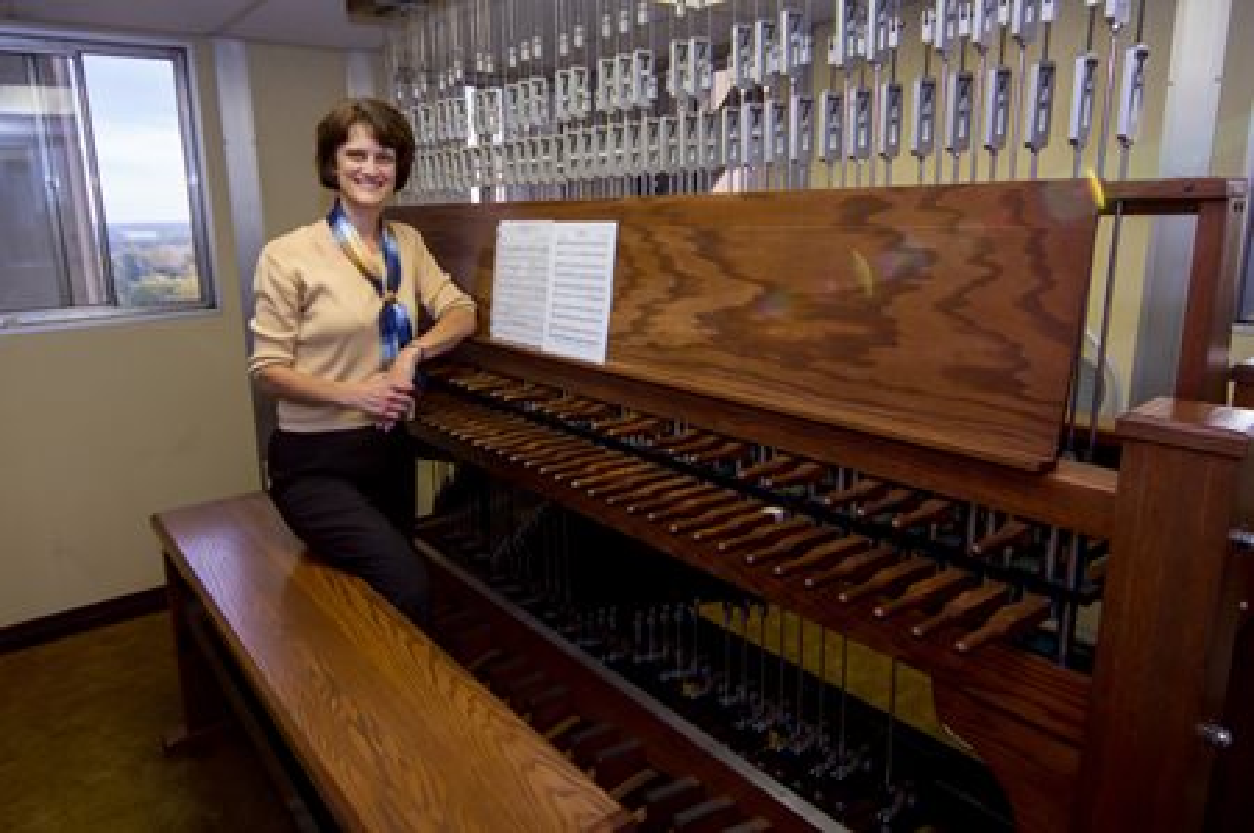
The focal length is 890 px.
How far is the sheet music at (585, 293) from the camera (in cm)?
181.2
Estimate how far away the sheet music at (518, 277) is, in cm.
199.8
